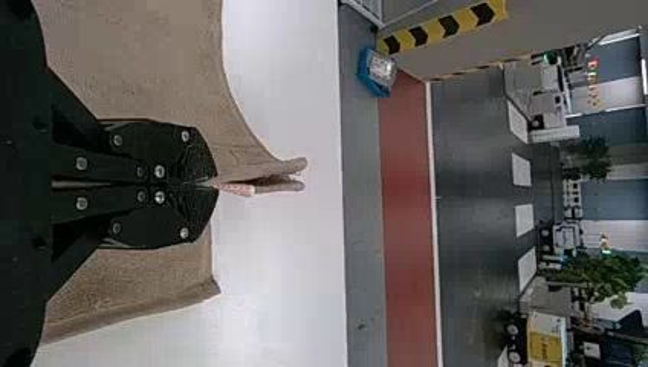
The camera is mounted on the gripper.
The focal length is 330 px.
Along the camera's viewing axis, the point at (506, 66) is 5.84 m out.
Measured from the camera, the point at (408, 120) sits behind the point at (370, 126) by 0.46 m.
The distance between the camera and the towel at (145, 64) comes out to 0.29 m.
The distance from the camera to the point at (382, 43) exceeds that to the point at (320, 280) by 1.76 m.
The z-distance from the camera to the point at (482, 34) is 2.01 m.
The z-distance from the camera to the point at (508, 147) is 5.63 m.
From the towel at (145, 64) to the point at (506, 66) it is 6.74 m.
